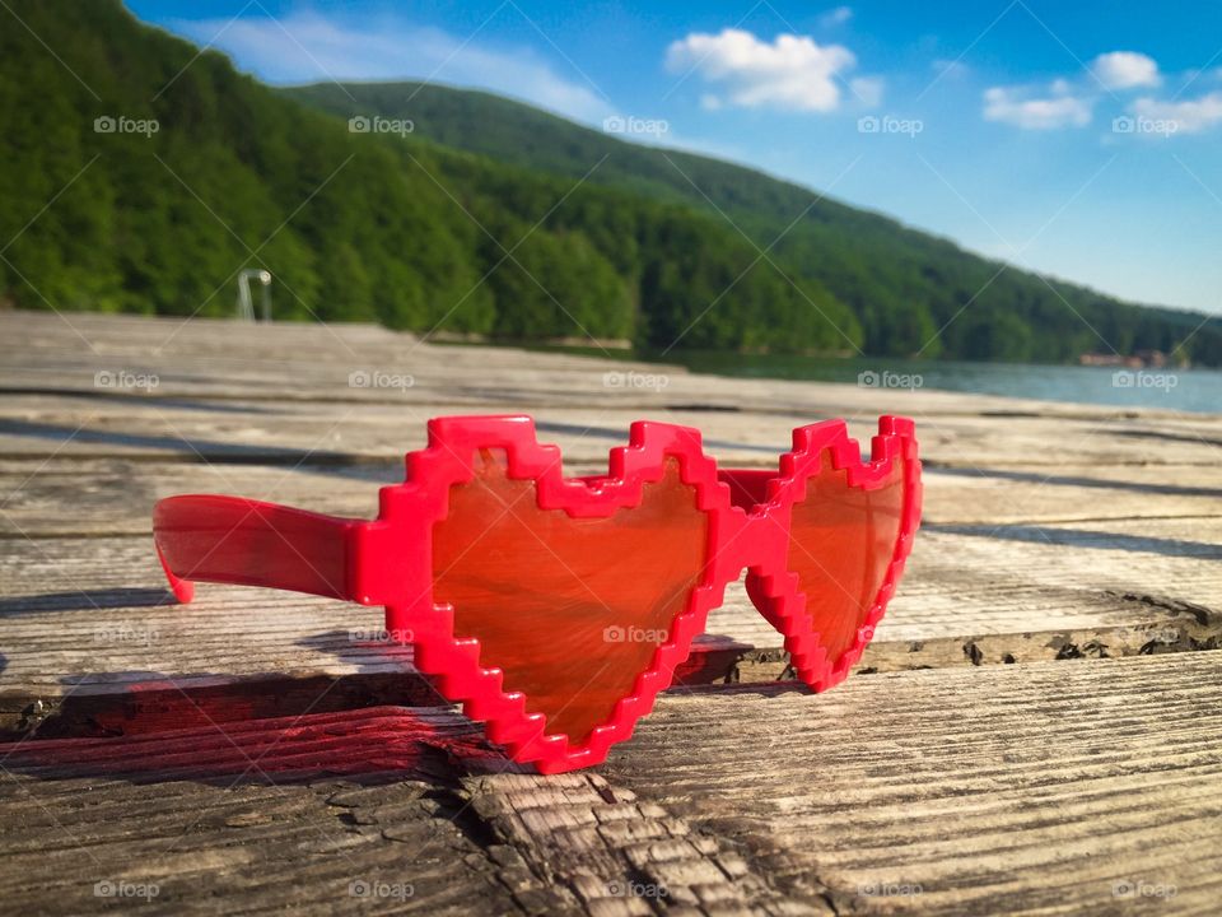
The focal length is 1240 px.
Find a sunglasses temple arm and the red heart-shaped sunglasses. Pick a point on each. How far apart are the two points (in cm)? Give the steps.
Sunglasses temple arm: pixel (255, 545), depth ≈ 23.6 cm
Red heart-shaped sunglasses: pixel (586, 563), depth ≈ 25.9 cm
Offset in the image plane ≈ 6.3 cm
Depth offset = 25.9 - 23.6 = 2.3 cm
Total distance = √(offset in the image plane² + depth offset²) = √(6.3² + 2.3²) = 6.7 cm
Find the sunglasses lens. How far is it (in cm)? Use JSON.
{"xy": [565, 587], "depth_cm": 25.8}
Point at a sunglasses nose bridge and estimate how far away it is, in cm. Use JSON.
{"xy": [751, 541], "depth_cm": 27.9}
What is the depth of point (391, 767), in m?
0.245
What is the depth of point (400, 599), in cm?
23.0
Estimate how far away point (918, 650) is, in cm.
32.0
